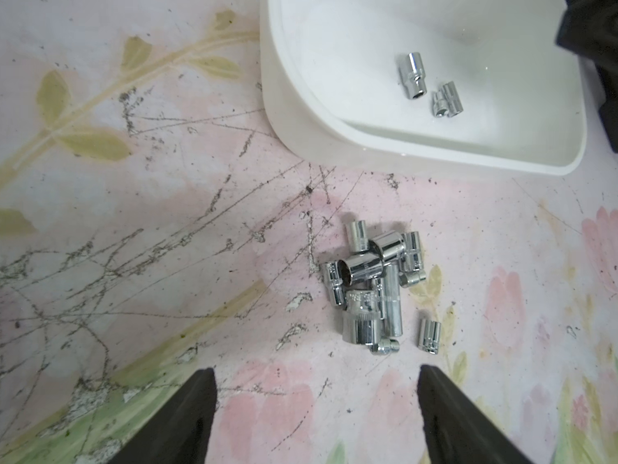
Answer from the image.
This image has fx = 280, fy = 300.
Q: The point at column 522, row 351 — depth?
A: Roughly 0.24 m.
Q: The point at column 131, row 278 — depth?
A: Roughly 0.14 m.
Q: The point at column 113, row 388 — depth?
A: Roughly 0.13 m.
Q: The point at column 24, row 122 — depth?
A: Roughly 0.13 m.
